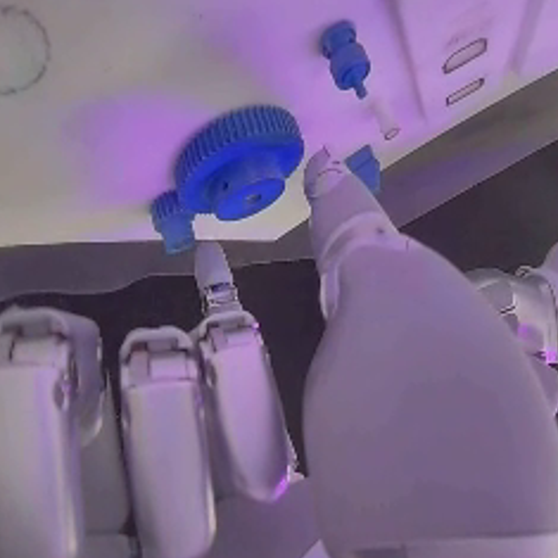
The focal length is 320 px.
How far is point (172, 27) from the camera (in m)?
0.070
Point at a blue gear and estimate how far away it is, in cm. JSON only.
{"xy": [236, 165], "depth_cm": 12.5}
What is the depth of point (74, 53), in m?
0.060
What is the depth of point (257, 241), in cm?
29.1
